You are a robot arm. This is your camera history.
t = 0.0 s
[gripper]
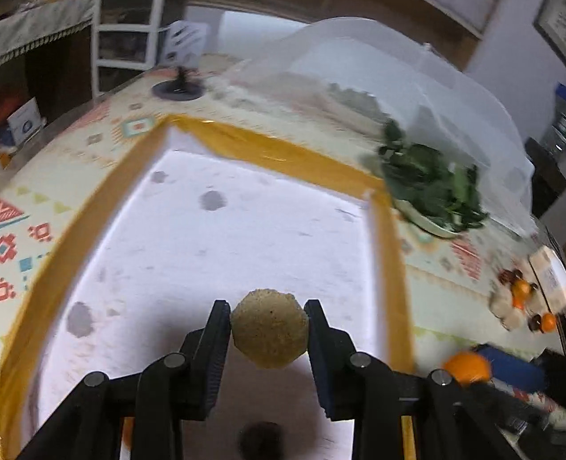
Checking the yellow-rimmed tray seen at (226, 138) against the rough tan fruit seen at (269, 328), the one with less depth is the rough tan fruit.
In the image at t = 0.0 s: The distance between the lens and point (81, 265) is 15.1 centimeters.
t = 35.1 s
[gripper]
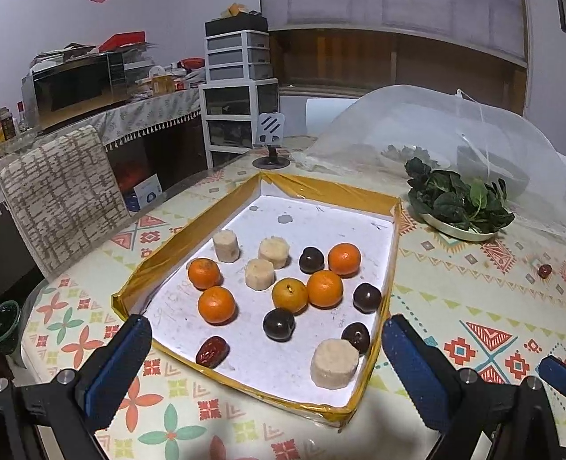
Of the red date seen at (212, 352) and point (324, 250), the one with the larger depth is point (324, 250).
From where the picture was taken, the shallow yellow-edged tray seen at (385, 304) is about 21.3 centimeters away.
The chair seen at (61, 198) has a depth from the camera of 65.2 centimeters.
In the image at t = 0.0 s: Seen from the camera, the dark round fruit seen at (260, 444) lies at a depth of 11.1 centimeters.
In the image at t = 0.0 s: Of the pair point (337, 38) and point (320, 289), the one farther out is point (337, 38).
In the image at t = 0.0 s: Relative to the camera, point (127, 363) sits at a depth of 13.0 centimeters.
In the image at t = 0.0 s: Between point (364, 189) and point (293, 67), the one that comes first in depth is point (364, 189).
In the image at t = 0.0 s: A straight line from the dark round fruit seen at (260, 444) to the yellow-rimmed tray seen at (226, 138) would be 25.1 centimeters long.
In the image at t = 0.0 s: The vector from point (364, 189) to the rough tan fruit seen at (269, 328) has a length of 21.4 centimeters.
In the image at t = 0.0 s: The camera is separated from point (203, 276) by 18.6 centimeters.
